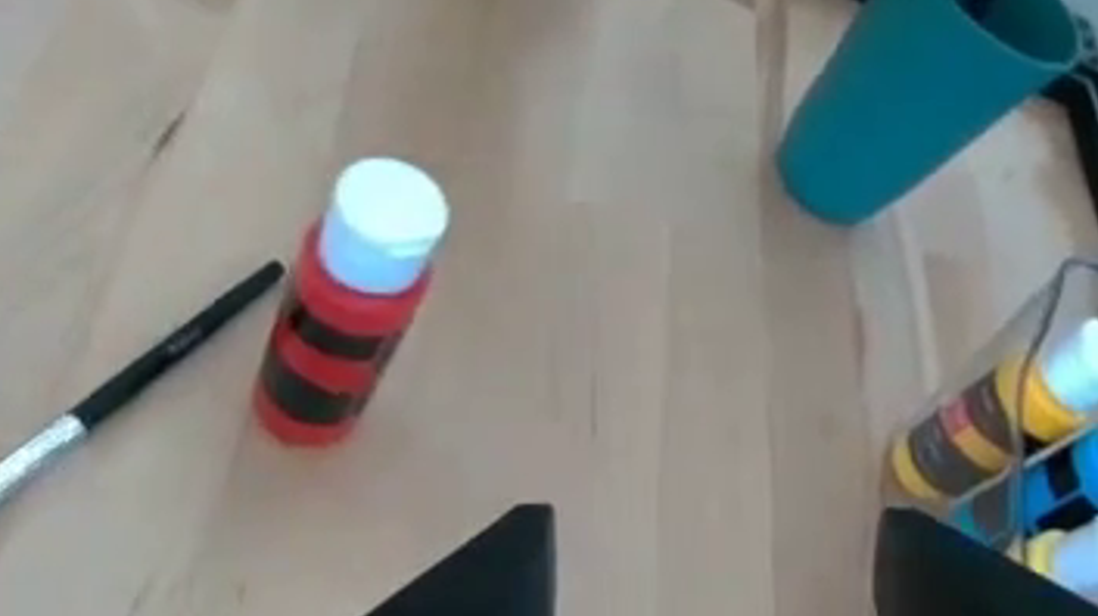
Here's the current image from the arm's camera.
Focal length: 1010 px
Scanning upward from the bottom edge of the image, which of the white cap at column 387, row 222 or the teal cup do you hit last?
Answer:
the teal cup
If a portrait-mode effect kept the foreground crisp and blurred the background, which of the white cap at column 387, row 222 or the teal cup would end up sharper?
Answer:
the white cap
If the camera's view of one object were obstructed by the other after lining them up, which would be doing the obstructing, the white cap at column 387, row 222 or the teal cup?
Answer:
the white cap
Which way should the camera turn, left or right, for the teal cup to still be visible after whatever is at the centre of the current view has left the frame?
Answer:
right
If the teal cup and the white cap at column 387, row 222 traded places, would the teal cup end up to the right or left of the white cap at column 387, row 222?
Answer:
left
